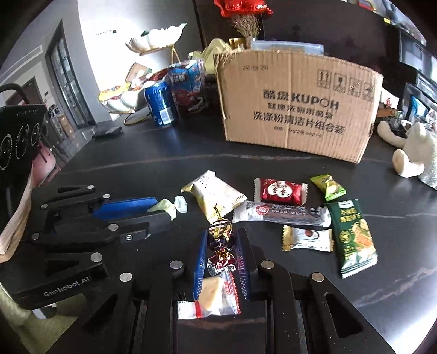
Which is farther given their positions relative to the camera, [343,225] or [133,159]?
[133,159]

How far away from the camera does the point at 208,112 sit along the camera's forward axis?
1.276 feet

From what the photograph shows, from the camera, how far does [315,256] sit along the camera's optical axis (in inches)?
5.48

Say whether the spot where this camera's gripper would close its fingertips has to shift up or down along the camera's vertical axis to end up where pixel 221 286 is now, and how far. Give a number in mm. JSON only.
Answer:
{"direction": "down", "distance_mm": 51}

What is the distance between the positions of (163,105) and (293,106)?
0.28 meters

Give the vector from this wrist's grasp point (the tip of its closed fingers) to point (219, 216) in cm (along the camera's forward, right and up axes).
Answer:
(4.5, -0.3, 0.6)

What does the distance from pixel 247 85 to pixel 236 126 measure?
70 millimetres

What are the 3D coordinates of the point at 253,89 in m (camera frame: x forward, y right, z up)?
(0.192, 0.043, 0.129)

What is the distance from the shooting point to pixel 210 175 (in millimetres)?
201

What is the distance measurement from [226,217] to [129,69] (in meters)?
2.52

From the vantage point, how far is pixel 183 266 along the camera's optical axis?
0.07 meters

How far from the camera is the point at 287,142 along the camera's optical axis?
0.23 m

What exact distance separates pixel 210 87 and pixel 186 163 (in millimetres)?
221

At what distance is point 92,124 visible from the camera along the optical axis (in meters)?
2.15

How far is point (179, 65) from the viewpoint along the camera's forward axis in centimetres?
30.2

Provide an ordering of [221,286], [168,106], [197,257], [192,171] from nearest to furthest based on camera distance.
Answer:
[197,257]
[221,286]
[192,171]
[168,106]

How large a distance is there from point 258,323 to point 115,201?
0.526 ft

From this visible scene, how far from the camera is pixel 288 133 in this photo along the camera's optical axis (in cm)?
22.2

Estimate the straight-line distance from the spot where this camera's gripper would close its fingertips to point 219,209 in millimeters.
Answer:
48

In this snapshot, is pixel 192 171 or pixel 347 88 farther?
pixel 192 171

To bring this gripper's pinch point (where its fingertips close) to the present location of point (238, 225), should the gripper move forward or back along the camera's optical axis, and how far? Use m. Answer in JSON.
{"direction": "forward", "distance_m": 0.049}

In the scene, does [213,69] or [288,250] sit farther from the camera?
[213,69]

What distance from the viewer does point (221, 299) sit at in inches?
4.83

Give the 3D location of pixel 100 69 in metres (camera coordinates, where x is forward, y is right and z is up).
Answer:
(1.242, -1.452, 1.424)

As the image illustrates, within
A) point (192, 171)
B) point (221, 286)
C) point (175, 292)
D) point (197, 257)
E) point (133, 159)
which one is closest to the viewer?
point (175, 292)

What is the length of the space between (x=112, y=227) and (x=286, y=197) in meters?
0.16

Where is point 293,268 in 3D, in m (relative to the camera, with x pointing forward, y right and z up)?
(0.137, 0.069, -0.077)
